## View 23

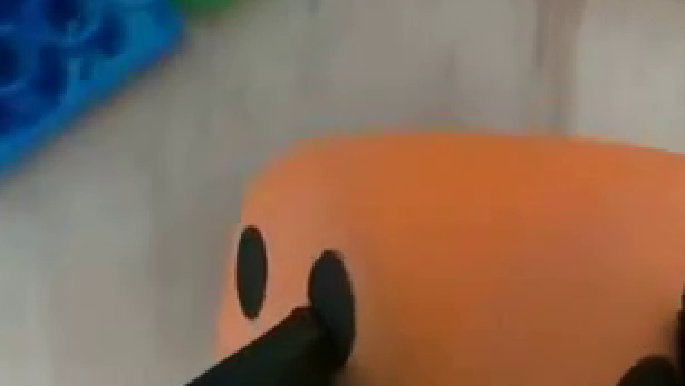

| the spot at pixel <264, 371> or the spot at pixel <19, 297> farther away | The spot at pixel <19, 297>. |
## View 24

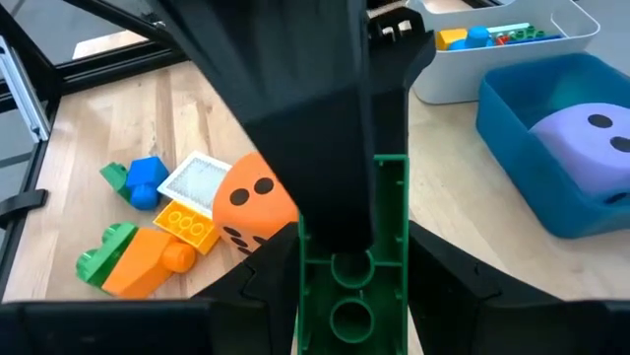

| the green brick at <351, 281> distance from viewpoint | 8.5 cm. |
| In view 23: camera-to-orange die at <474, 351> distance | 8.4 cm. |
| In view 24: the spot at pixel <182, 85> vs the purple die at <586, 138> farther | The spot at pixel <182, 85>. |
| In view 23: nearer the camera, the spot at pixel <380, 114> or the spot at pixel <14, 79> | The spot at pixel <14, 79>. |
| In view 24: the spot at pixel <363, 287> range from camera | 8.9 cm. |
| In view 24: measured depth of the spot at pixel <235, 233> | 26.5 cm. |
